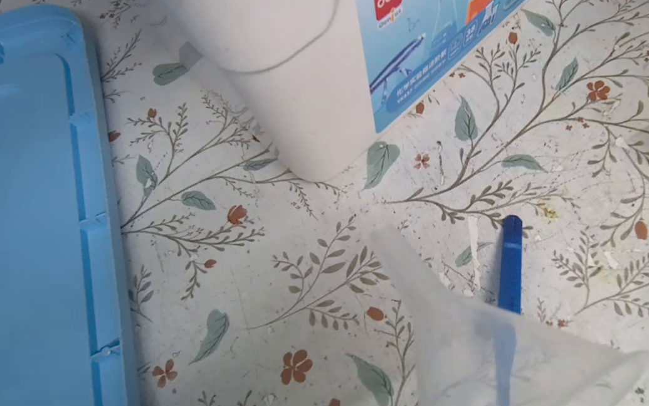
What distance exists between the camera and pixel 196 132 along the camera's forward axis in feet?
1.01

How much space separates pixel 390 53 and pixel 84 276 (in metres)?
0.20

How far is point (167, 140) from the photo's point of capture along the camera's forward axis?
0.31m

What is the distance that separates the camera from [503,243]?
218mm

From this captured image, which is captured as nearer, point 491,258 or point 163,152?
point 491,258

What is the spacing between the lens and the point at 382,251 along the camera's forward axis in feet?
0.77

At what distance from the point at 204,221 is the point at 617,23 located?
0.986ft

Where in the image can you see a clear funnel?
(513, 389)

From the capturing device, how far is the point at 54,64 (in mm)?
352

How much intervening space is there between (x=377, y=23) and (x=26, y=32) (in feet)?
0.92

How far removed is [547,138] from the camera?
0.24 m

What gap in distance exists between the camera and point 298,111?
20.7 cm

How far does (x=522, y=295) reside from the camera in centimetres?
20.9

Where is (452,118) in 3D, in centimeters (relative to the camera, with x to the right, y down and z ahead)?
(8.3, -5.1, 26.6)

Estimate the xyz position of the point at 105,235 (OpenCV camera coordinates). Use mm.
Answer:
(-120, 19, 285)

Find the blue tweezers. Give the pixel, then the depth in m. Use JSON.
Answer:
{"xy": [510, 264], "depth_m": 0.209}

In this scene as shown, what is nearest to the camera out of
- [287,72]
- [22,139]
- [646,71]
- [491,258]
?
[287,72]

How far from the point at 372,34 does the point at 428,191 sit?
9.0 centimetres

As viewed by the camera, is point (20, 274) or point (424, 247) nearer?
point (424, 247)
